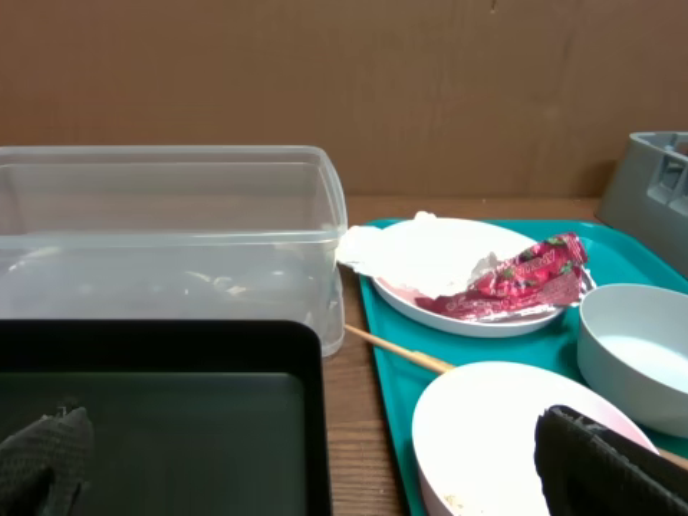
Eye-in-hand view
The sideways correction needed to align the end effector with the crinkled red wrapper is 18 cm right.
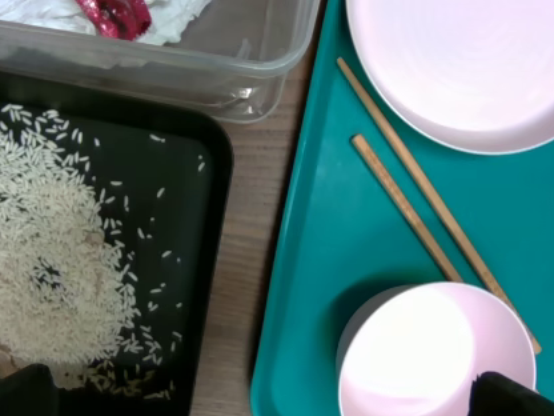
The sideways correction needed to align the end effector with the pink bowl at x=433, y=334 is 11 cm right.
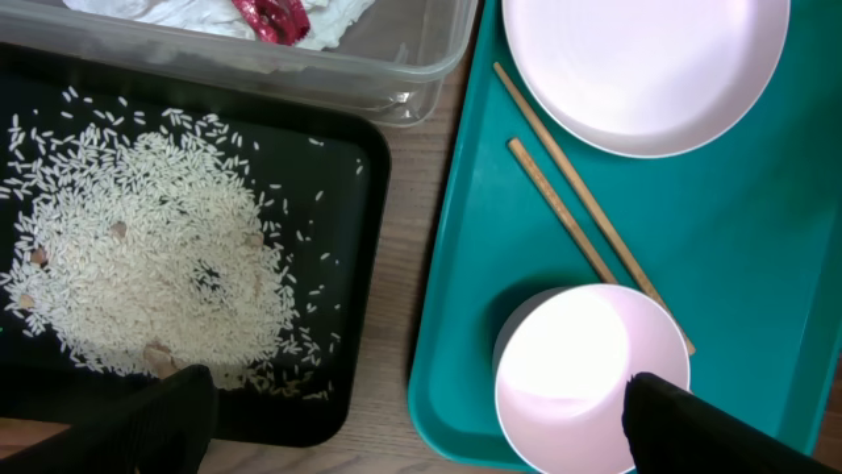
The sideways correction needed to align the end effector with the black tray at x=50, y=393 is 22 cm left.
